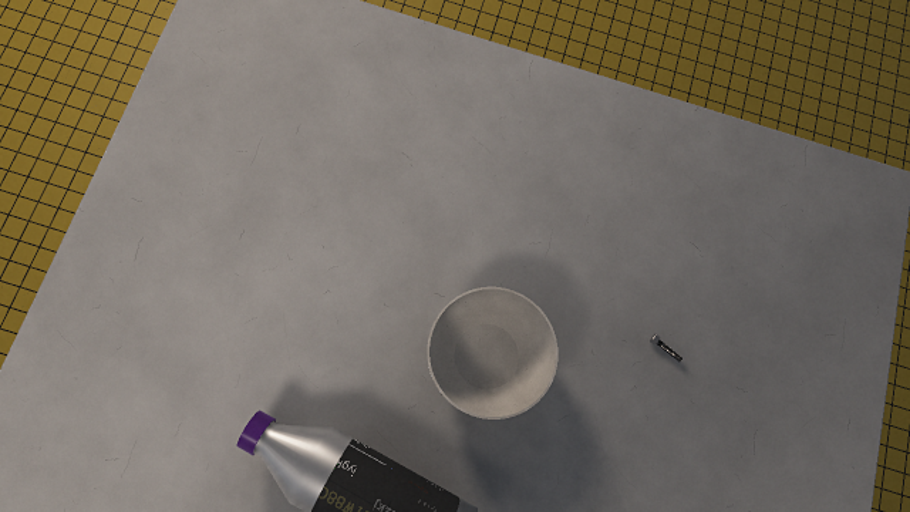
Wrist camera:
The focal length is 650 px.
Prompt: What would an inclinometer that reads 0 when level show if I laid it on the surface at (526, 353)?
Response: Roughly 41 deg

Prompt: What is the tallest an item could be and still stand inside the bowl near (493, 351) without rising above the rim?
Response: Roughly 4 centimeters

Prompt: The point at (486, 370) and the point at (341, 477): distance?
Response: Roughly 14 centimeters

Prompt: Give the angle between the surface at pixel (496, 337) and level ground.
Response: Roughly 0 deg

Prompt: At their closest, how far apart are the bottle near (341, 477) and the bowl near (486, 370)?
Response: Roughly 6 centimeters

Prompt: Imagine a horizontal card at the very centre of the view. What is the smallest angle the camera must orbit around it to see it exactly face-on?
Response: Roughly 14 deg

